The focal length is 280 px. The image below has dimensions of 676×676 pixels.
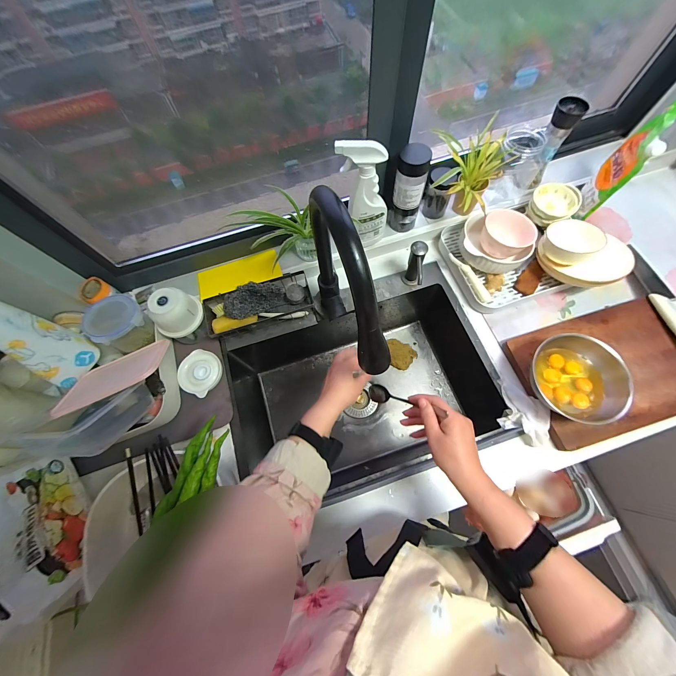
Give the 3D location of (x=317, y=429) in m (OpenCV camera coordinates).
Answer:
(-0.033, 0.144, 0.448)

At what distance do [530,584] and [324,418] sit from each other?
30.9 cm

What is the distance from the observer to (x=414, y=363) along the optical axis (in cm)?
85.2

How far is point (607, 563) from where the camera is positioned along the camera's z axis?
1.191 meters

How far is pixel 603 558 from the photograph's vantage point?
119.8 centimetres

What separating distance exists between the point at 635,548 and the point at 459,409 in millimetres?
1220

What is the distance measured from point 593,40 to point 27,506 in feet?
5.694

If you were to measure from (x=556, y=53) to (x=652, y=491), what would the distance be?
159.5 centimetres

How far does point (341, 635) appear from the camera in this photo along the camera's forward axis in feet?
0.721

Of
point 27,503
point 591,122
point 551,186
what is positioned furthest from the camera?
point 591,122

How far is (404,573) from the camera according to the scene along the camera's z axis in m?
0.272

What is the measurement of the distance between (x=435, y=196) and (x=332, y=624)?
790 millimetres

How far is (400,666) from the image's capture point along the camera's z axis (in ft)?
0.667

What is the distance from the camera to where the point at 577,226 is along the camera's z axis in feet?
2.015

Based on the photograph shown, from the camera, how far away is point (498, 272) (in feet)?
2.110

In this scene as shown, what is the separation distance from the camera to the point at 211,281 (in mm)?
693

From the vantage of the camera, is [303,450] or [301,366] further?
[301,366]

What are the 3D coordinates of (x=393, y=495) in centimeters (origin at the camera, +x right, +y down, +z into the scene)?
(10.8, 30.5, 55.1)

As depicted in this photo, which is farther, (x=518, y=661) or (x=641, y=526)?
(x=641, y=526)

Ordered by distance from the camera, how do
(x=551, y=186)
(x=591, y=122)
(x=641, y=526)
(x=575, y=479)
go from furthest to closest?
1. (x=641, y=526)
2. (x=591, y=122)
3. (x=551, y=186)
4. (x=575, y=479)

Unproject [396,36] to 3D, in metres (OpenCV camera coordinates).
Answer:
(0.085, -0.442, 0.417)

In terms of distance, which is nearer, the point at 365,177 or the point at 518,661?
the point at 518,661

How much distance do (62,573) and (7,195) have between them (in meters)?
0.592
